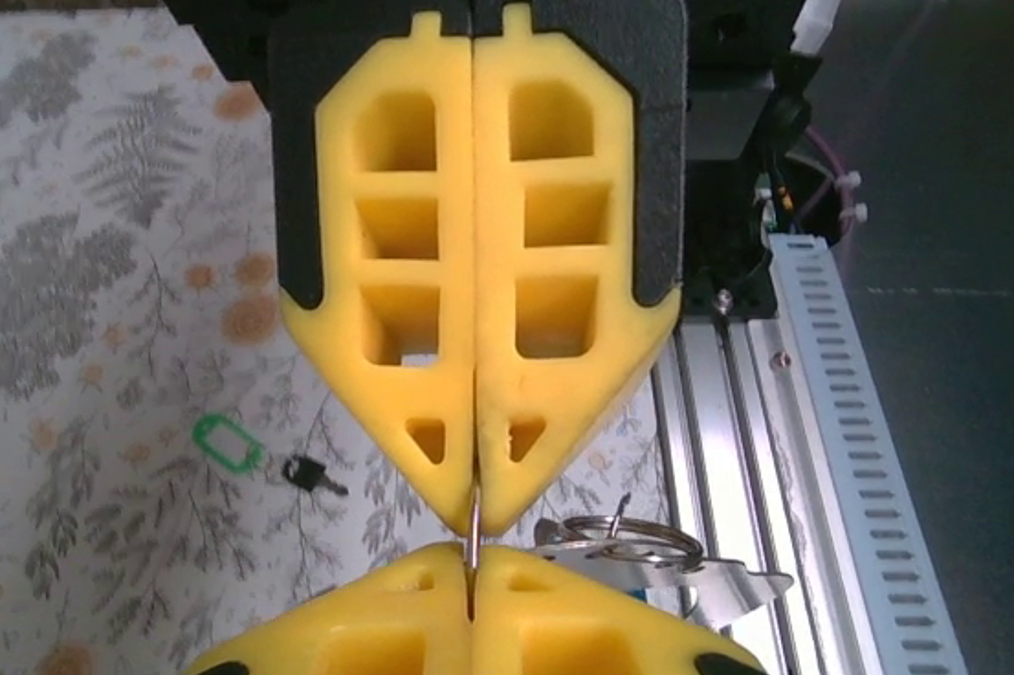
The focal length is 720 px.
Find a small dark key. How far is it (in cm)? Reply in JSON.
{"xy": [307, 474], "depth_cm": 40.9}
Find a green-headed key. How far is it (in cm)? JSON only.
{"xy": [226, 441], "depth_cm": 42.5}
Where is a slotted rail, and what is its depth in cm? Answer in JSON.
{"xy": [857, 442], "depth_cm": 40.7}
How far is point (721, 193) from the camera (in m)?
0.447
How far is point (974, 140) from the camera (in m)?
0.529
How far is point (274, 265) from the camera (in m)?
0.494
